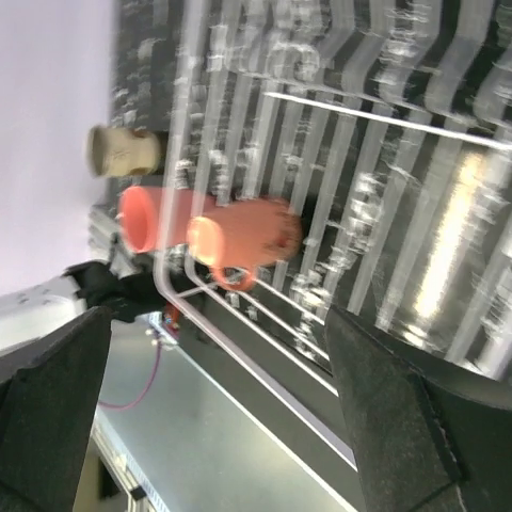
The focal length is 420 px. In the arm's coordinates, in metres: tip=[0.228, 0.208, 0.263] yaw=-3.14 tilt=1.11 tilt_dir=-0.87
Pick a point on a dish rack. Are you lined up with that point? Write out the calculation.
Dish rack: at (401, 120)
Spot straight below the gripper: (490, 260)
Gap right in the picture ≈ -0.070 m
Gap up in the picture ≈ 0.110 m
Picture right, in the arm's axes = (cos(yaw), sin(yaw)) = (cos(-3.14), sin(-3.14)) = (-1.000, -0.002)
Picture up, in the arm's axes = (-sin(yaw), cos(yaw)) = (0.002, -1.000)
Move = gap right * picture right + gap up * picture up = -0.070 * (-1.000, -0.002) + 0.110 * (0.002, -1.000) = (0.070, -0.110) m
New position = tip + move = (0.228, 0.208) + (0.070, -0.110) = (0.298, 0.098) m
Distance to move = sqrt(0.070^2 + (-0.110)^2) = 0.130 m
Lined up (within 0.02 m)? 0.130 >= 0.02, so no
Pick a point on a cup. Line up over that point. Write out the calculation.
Cup: at (252, 234)
Spot straight below the gripper: (490, 260)
Gap right in the picture ≈ -0.164 m
Gap up in the picture ≈ 0.016 m
Picture right, in the arm's axes = (cos(yaw), sin(yaw)) = (cos(-3.14), sin(-3.14)) = (-1.000, -0.002)
Picture up, in the arm's axes = (-sin(yaw), cos(yaw)) = (0.002, -1.000)
Move = gap right * picture right + gap up * picture up = -0.164 * (-1.000, -0.002) + 0.016 * (0.002, -1.000) = (0.164, -0.016) m
New position = tip + move = (0.228, 0.208) + (0.164, -0.016) = (0.392, 0.192) m
Distance to move = sqrt(0.164^2 + (-0.016)^2) = 0.165 m
Lined up before the move (within 0.02 m)? 0.165 >= 0.02, so no
